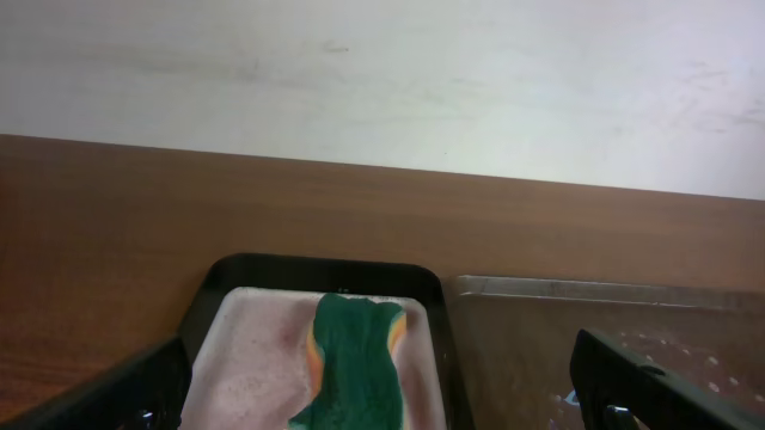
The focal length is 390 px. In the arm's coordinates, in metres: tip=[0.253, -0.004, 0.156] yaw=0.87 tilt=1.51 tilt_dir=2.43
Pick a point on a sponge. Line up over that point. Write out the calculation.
Sponge: at (356, 330)
Going straight down, the gripper lands: below the picture
Error right in the picture ≈ -0.003 m
Error up in the picture ≈ 0.136 m
Picture right, in the arm's axes = (cos(yaw), sin(yaw)) = (cos(0.87), sin(0.87)) = (0.645, 0.764)
Picture up, in the arm's axes = (-sin(yaw), cos(yaw)) = (-0.764, 0.645)
Move = error right × picture right + error up × picture up = -0.003 × (0.645, 0.764) + 0.136 × (-0.764, 0.645) = (-0.106, 0.085) m
New position = tip + move = (0.253, -0.004) + (-0.106, 0.085) = (0.147, 0.081) m
Distance to move = √((-0.106)² + 0.085²) = 0.136 m
Lined up before moving (within 0.02 m)? 0.136 ≥ 0.02, so no
